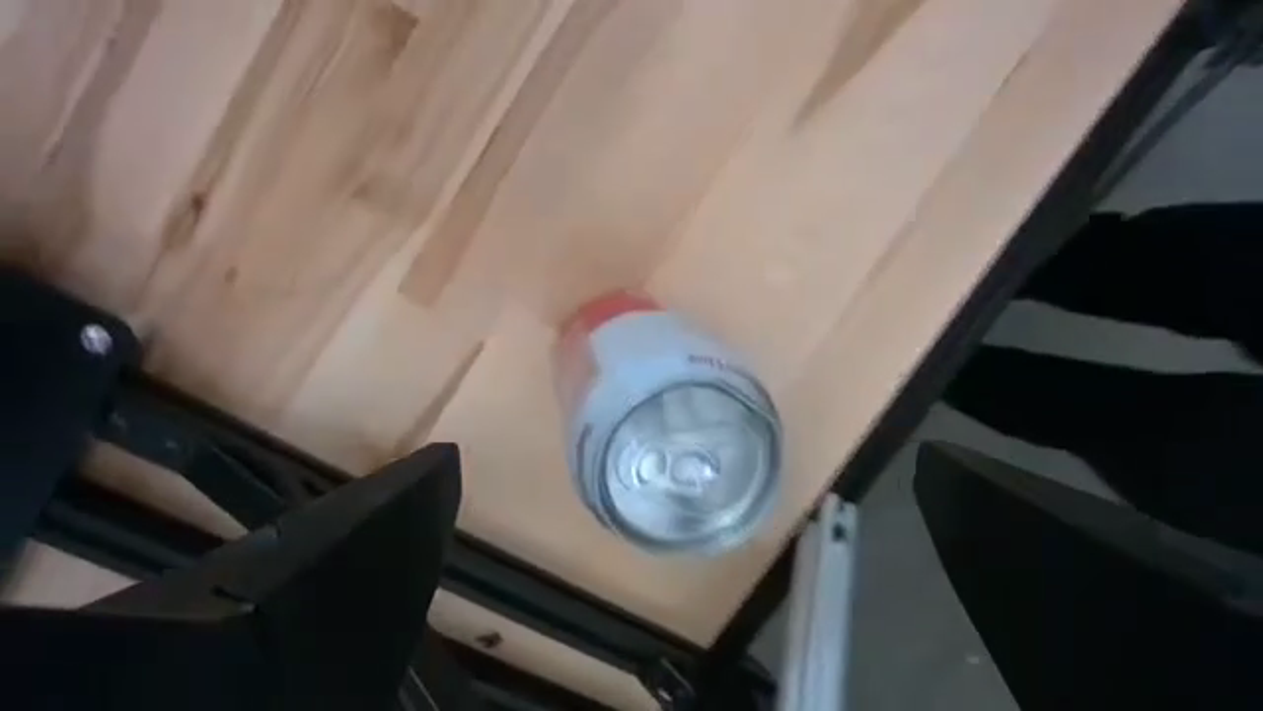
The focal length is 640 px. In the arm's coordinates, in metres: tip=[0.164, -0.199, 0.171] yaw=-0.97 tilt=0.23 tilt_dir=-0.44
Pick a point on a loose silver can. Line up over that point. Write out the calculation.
Loose silver can: at (671, 445)
Spot straight below the gripper: (615, 360)
Offset right in the picture ~ 0.013 m
Offset up in the picture ~ -0.021 m
Picture right, in the arm's axes = (cos(yaw), sin(yaw)) = (cos(-0.97), sin(-0.97)) = (0.565, -0.825)
Picture up, in the arm's axes = (-sin(yaw), cos(yaw)) = (0.825, 0.565)
Move = offset right * picture right + offset up * picture up = 0.013 * (0.565, -0.825) + (-0.021) * (0.825, 0.565) = (-0.010, -0.023) m
Goal = tip + move = (0.164, -0.199) + (-0.010, -0.023) = (0.154, -0.222) m
Length of the move = sqrt((-0.010)**2 + (-0.023)**2) = 0.025 m
Lined up before moving (within 0.02 m)? 0.025 >= 0.02, so no
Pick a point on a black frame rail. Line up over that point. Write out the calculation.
Black frame rail: at (930, 382)
Spot straight below the gripper: (615, 360)
Offset right in the picture ~ 0.186 m
Offset up in the picture ~ -0.046 m
Picture right, in the arm's axes = (cos(yaw), sin(yaw)) = (cos(-0.97), sin(-0.97)) = (0.565, -0.825)
Picture up, in the arm's axes = (-sin(yaw), cos(yaw)) = (0.825, 0.565)
Move = offset right * picture right + offset up * picture up = 0.186 * (0.565, -0.825) + (-0.046) * (0.825, 0.565) = (0.067, -0.179) m
Goal = tip + move = (0.164, -0.199) + (0.067, -0.179) = (0.231, -0.378) m
Length of the move = sqrt(0.067**2 + (-0.179)**2) = 0.191 m
Lined up before moving (within 0.02 m)? 0.191 >= 0.02, so no
